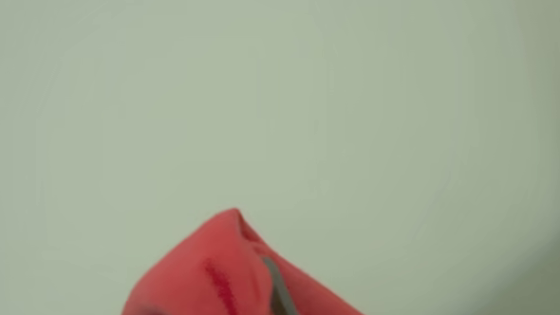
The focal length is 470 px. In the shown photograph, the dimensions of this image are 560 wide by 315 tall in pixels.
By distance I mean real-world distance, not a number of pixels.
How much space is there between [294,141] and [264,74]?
9.9 centimetres

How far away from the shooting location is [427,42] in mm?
778

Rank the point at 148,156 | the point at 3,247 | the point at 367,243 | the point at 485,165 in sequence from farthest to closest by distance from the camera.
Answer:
the point at 485,165 > the point at 367,243 > the point at 148,156 > the point at 3,247

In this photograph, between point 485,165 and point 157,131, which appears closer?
point 157,131

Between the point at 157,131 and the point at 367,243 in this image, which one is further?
the point at 367,243

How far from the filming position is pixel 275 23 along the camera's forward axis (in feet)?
2.065

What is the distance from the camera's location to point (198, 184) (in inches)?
22.04

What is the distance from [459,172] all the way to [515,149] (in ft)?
0.514

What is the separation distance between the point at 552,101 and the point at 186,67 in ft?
2.469

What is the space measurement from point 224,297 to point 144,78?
0.486m

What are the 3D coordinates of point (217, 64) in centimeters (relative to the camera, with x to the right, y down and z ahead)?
(-7.8, -11.5, 58.3)

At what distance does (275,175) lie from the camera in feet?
2.032

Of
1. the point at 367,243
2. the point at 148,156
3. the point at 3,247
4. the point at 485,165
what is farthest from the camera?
the point at 485,165

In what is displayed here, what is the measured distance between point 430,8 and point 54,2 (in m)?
0.572

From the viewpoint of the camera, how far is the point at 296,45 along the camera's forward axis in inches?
25.45

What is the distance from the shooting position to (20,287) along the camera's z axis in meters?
0.444

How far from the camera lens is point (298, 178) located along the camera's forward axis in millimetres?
639

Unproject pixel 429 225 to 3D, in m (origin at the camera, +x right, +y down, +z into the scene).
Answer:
(0.246, 0.113, 0.765)

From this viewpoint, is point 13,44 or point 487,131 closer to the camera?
point 13,44

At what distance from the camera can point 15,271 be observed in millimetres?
444

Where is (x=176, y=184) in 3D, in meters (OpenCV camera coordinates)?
(-0.125, 0.033, 0.544)

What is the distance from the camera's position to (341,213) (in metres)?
0.675

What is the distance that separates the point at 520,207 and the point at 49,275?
81.6 cm
